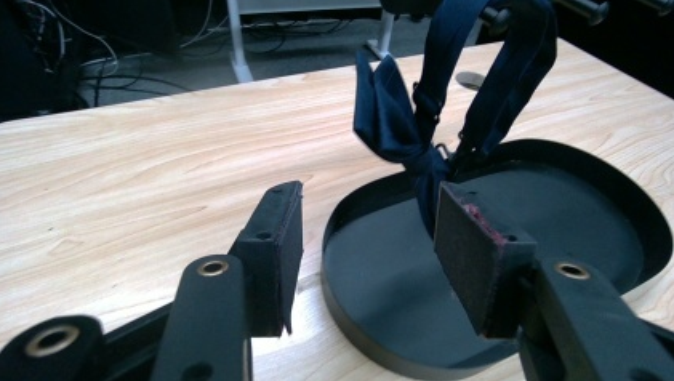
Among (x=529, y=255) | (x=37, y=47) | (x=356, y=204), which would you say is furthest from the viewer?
(x=37, y=47)

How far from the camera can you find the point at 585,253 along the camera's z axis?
289mm

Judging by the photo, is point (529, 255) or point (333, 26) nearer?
point (529, 255)

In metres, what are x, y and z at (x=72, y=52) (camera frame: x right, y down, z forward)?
(-1.070, -0.561, 1.395)

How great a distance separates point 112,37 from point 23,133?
1.44 m

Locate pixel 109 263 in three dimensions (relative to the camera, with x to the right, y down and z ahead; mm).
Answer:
(-166, 53, 251)

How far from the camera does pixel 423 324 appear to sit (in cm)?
23.9

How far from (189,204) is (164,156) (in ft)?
0.22

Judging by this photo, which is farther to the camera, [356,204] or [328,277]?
[356,204]

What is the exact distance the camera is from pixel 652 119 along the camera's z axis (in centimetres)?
44.4

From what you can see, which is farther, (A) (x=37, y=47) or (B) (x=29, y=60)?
(A) (x=37, y=47)

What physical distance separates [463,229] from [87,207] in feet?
1.00

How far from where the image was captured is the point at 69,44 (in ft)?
4.59

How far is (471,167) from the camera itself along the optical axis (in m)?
0.34

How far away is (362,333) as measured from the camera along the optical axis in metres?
0.21

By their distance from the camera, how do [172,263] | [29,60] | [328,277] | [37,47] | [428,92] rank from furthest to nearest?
[37,47], [29,60], [172,263], [328,277], [428,92]

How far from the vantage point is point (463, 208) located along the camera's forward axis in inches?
3.45

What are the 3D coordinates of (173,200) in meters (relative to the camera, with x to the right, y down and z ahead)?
(-0.138, 0.009, 0.293)

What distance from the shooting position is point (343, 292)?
249 millimetres

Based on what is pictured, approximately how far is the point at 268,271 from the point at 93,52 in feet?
6.23

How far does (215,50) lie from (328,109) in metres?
1.54

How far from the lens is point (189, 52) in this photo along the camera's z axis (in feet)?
5.45

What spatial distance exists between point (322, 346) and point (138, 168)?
0.747 ft
